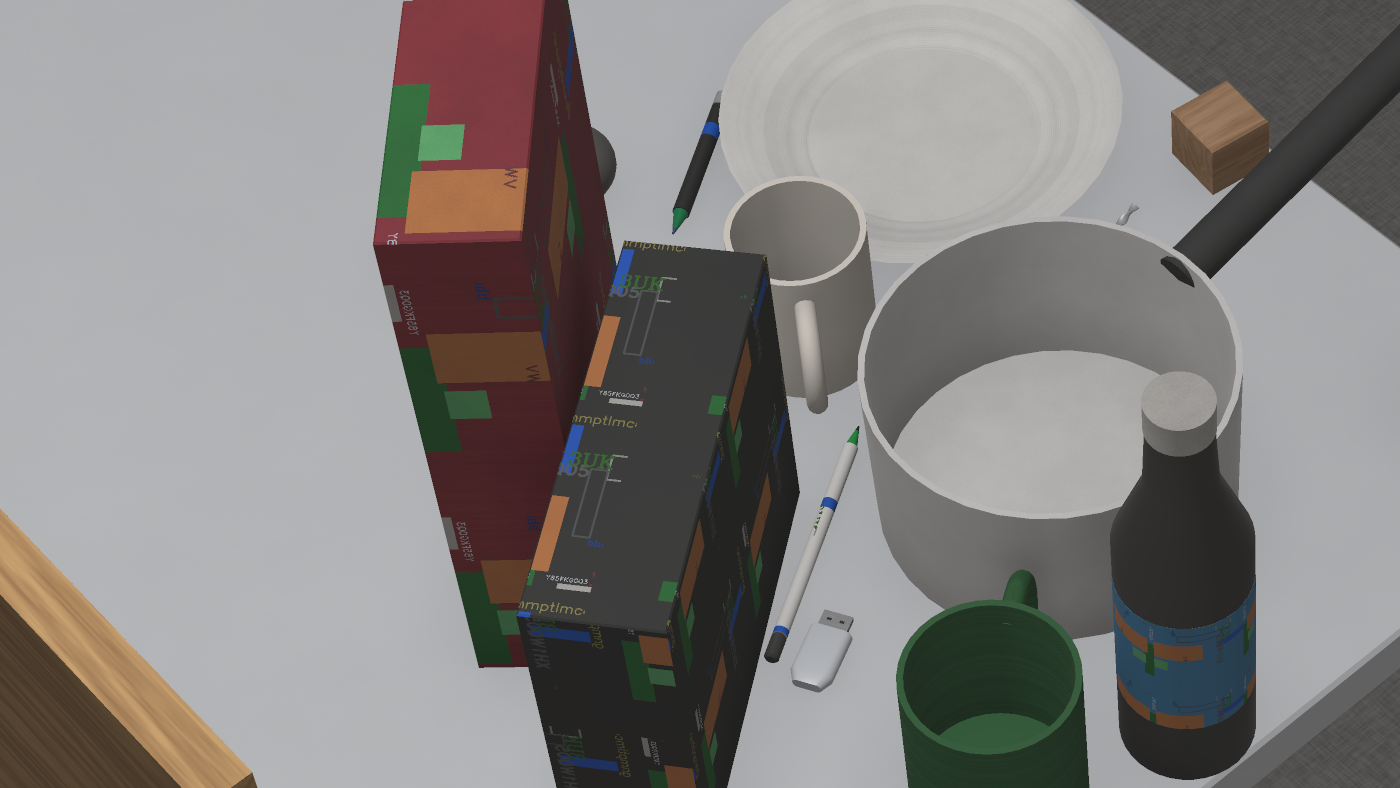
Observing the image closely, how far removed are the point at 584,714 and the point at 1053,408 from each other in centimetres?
31.9

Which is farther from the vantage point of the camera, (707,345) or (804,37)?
(804,37)

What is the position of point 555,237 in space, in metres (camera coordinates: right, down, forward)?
(-0.060, -0.065, 1.836)

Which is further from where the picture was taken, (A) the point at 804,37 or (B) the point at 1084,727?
(A) the point at 804,37

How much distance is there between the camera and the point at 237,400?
82.44 inches

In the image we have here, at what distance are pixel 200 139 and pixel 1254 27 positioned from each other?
3.546 ft

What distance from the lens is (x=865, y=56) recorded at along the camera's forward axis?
2181 millimetres

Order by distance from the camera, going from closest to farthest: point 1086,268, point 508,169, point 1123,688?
point 508,169, point 1123,688, point 1086,268

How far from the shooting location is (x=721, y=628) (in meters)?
1.880

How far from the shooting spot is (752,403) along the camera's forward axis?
189.5 cm

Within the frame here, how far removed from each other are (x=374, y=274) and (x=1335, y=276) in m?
0.462

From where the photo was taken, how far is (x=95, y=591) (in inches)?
80.02

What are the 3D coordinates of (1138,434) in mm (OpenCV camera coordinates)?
(202, 19, 2022)

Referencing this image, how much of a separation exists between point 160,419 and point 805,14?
380 mm

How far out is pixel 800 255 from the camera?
2.075 meters

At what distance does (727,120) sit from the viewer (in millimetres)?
2141

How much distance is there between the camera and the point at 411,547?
6.659 feet
